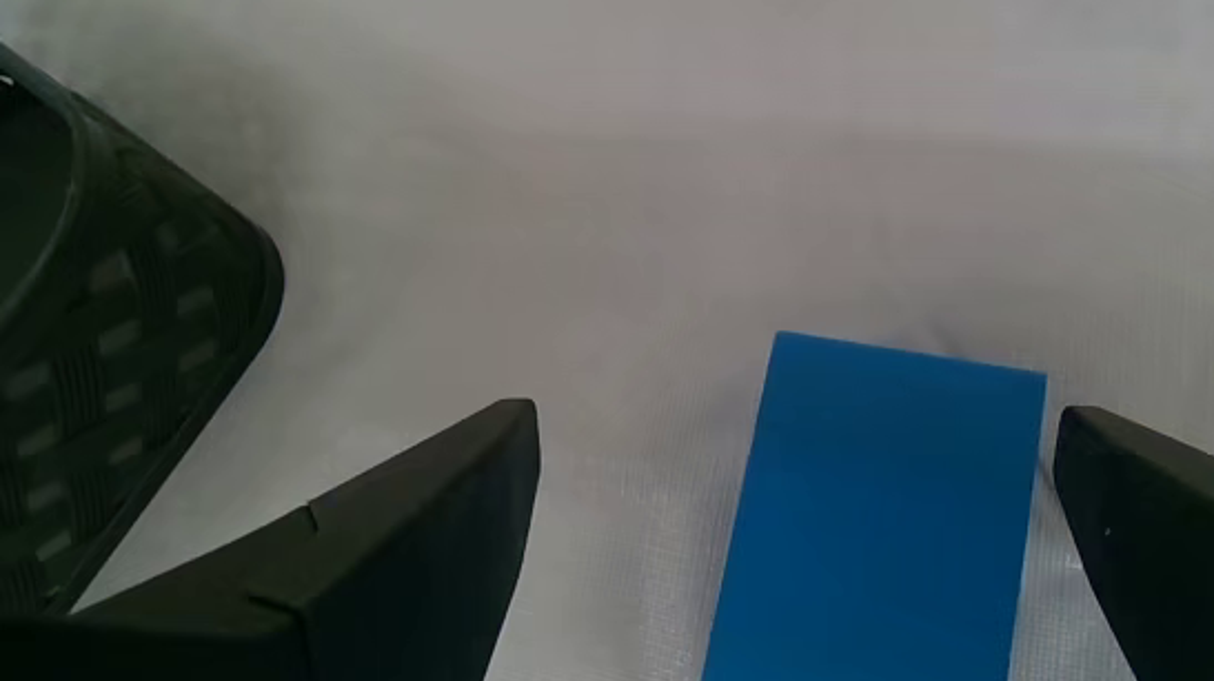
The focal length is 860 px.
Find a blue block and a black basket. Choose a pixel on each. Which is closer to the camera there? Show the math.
Blue block: at (866, 619), depth ~ 11.2 cm
Black basket: at (140, 289), depth ~ 16.4 cm
Comparison: 11.2 < 16.4
Answer: blue block
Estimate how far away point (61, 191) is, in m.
0.23
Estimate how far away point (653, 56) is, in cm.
19.1
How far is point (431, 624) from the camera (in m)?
0.08
